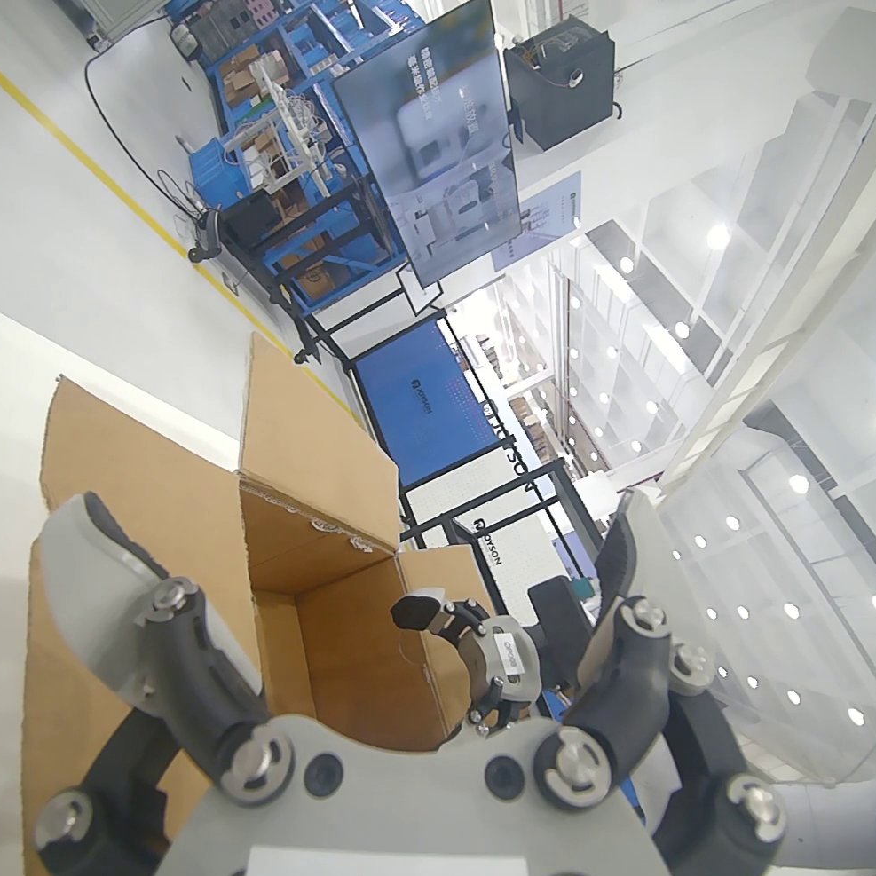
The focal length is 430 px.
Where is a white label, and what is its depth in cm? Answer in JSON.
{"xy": [507, 645], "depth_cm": 36.0}
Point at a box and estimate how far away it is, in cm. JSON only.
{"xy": [289, 541], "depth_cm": 41.4}
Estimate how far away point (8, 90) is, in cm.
131.4
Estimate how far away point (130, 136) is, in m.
2.062
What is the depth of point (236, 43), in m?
3.760
